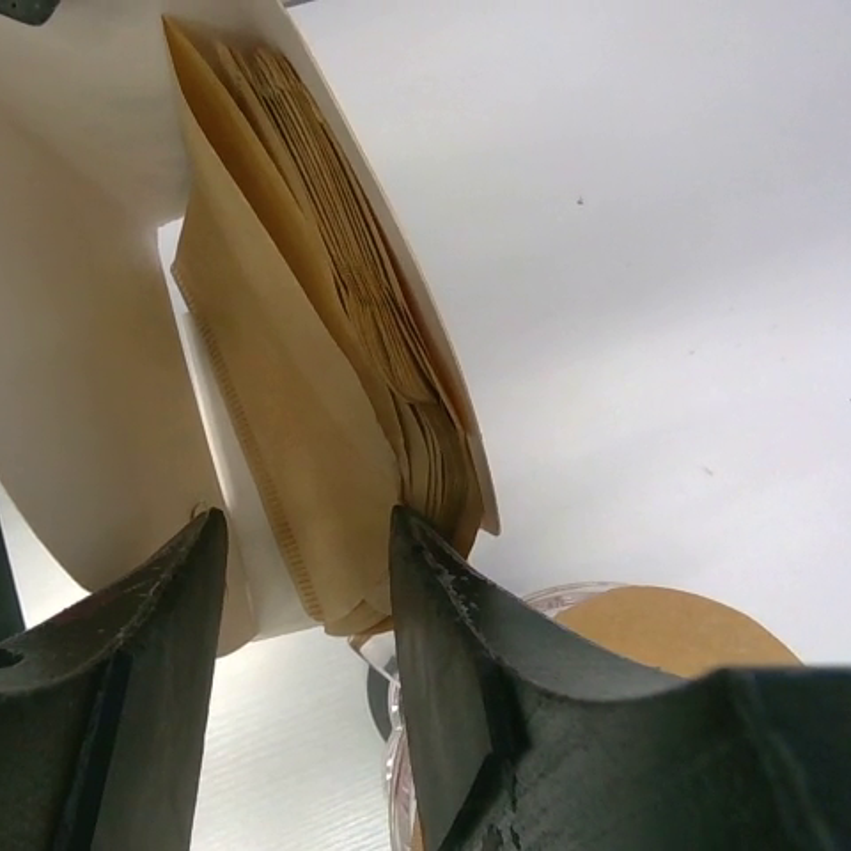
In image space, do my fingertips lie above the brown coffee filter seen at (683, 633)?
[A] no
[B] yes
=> B
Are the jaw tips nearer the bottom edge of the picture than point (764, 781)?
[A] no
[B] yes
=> A
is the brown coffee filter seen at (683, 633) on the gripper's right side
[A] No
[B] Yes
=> B
